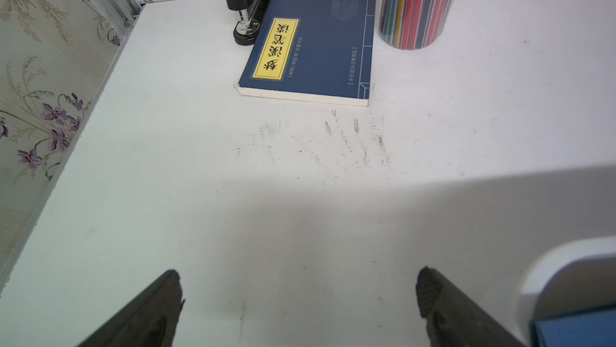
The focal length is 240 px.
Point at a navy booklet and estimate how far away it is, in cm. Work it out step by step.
Location: (309, 62)
Opposite edges: (258, 35), (372, 43)
Size in pixels = √((372 - 258)² + (43 - 35)²) = 114 px
Actual size ≈ 12.7 cm
Distance = focal length × actual size / size in pixels = 240 × 12.7 / 114 = 26.7 cm
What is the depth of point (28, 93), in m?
0.266
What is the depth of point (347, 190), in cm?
18.5
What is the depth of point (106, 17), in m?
0.360
